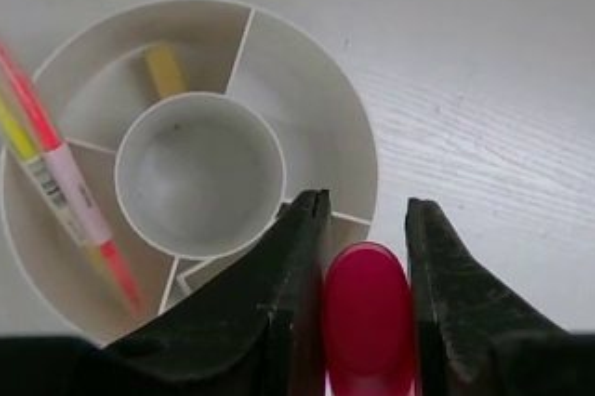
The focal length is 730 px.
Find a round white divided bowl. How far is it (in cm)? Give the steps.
Location: (238, 54)
Edges: (2, 221), (351, 83)
Apparent span = √((351 - 2)² + (221 - 83)²) = 375 px
Actual span ≈ 14.6 cm
Depth = focal length · actual span / apparent span = 730 · 14.6 / 375 = 28.4 cm
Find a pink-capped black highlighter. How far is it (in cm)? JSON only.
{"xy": [367, 289], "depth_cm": 10.8}
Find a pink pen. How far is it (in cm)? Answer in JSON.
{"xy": [56, 153], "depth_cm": 27.1}
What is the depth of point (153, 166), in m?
0.278
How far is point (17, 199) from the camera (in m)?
0.278
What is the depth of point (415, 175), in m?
0.414
